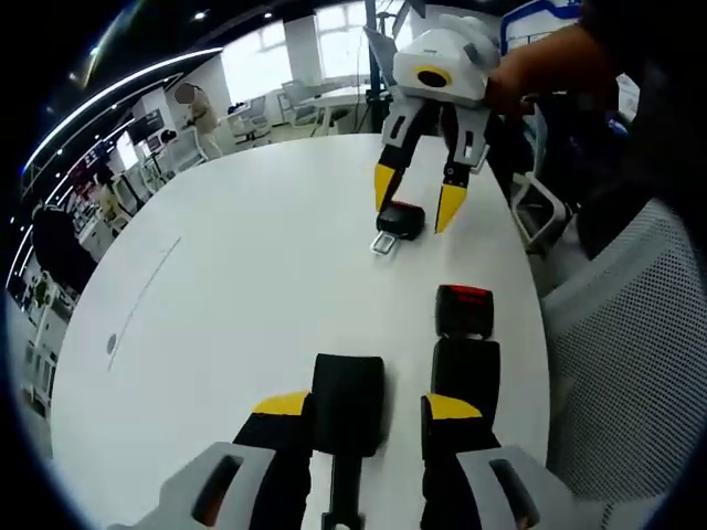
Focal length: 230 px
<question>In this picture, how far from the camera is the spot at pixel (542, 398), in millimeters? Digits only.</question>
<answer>144</answer>
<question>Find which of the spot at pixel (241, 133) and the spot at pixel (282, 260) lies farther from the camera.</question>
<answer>spot at pixel (241, 133)</answer>
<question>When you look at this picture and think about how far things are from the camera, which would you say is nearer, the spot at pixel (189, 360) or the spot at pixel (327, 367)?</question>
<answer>spot at pixel (327, 367)</answer>
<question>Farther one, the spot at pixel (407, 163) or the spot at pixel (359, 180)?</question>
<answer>spot at pixel (359, 180)</answer>
